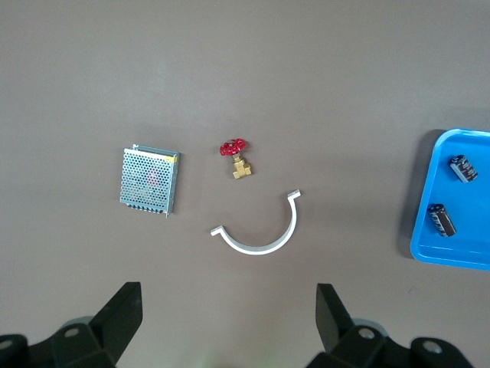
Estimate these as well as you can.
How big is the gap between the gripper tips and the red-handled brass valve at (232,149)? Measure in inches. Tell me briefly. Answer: The gap is 16.2 inches.
